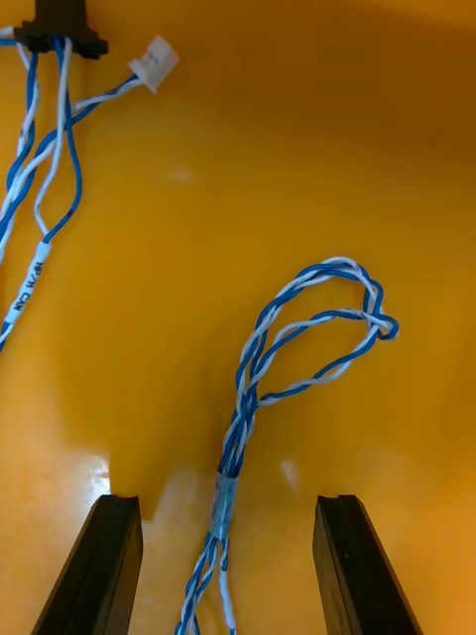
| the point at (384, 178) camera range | 8.5 centimetres |
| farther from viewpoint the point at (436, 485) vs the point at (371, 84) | the point at (436, 485) |
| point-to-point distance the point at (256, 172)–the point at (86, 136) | 3.6 centimetres |
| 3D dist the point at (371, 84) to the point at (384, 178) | 1.9 centimetres |
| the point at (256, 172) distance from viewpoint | 8.3 centimetres |
